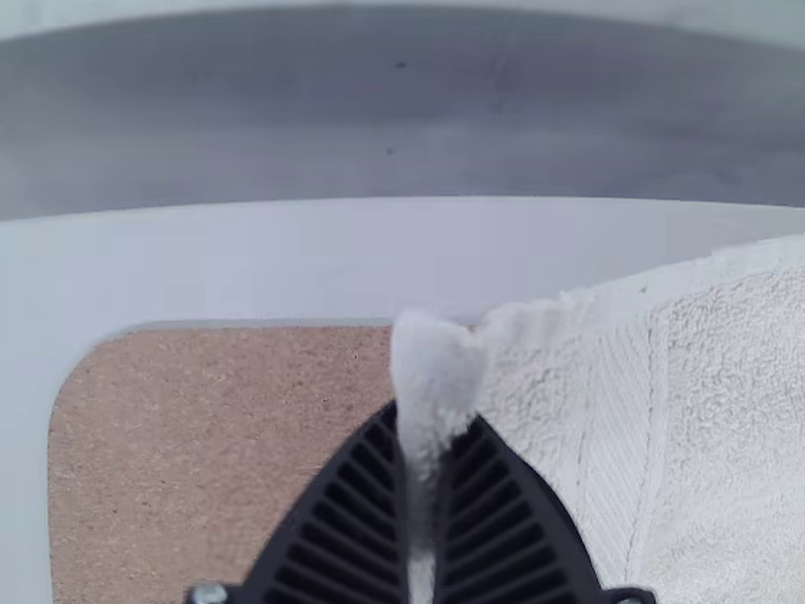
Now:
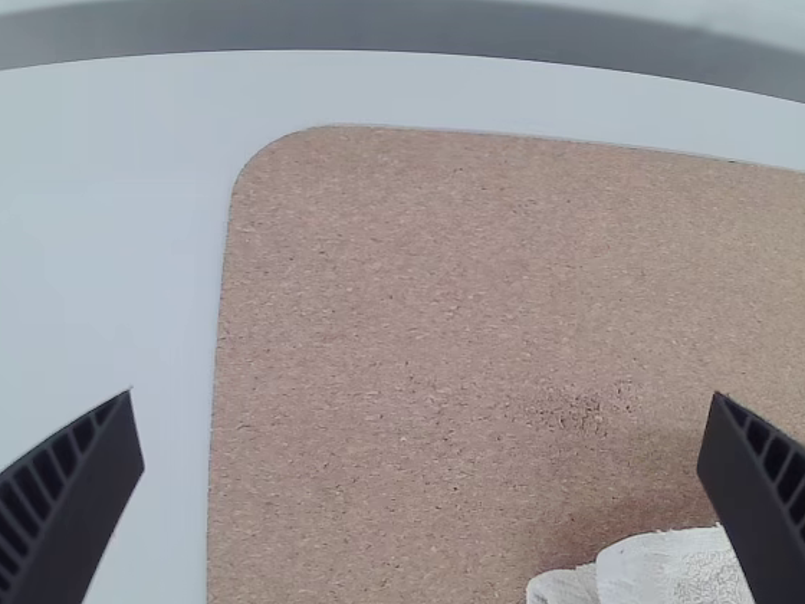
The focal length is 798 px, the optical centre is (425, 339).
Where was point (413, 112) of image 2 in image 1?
[247, 300]
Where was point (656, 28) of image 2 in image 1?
[619, 27]
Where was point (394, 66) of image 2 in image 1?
[227, 230]
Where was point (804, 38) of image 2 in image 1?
[794, 31]
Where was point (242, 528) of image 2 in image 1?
out of view
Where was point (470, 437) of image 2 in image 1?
out of view
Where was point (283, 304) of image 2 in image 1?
[111, 565]
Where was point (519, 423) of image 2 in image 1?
out of view
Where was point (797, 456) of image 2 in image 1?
on the gripper
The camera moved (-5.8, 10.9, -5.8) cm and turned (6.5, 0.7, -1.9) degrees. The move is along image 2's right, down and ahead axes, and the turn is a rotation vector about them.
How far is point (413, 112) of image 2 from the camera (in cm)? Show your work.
Same point in image 1: (247, 300)
Lens distortion: small
With the camera's turn undone = (247, 300) rotated by (-6.5, -0.7, 1.9) degrees = (237, 385)
Shift in y = 385 − 112 = 273 px
Pixels from centre = 385 − 339 = 46 px
Depth = (focal length × move down − pixels from centre × move ahead) / shift = (798 × 10.9 − 46 × (-5.8)) / 273 = (8698.2 − (-266.8)) / 273 = 8965 / 273 = 32.8 cm
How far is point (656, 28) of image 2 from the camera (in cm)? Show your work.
Same point in image 1: (619, 27)
Lens distortion: too large to triangulate
Depth by eye ≈ 64.6 cm
